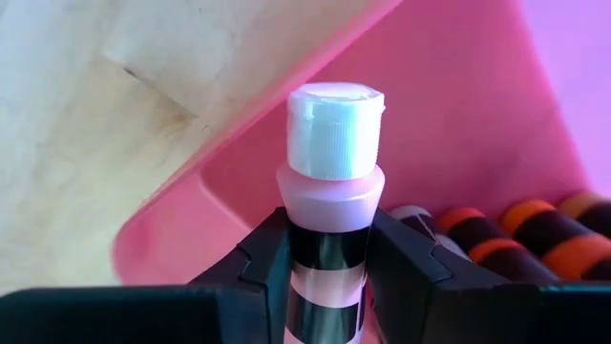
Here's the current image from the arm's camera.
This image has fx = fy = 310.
Taken left-right from the claw, the pink paint bottle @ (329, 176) is located 0.3 cm left.
Relative to the jaws and in their own frame, the pink tray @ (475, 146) is 8.0 cm right, 1.0 cm up and 6.1 cm forward.
Distance from the claw tips to the white cap @ (336, 109) is estimated at 4.6 cm.
For the fingers to point right at the pink paint bottle, the wrist-cam view says move up.
